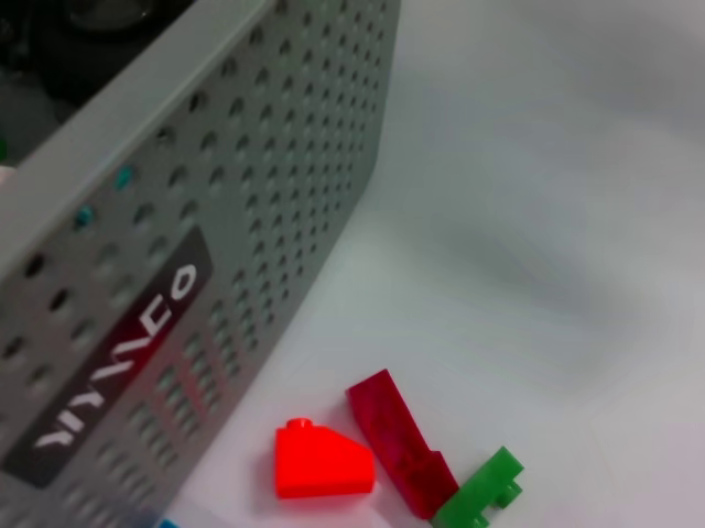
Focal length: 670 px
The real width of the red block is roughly 2.2 cm.
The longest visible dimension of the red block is 3.2 cm.
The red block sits 21.4 cm from the camera.
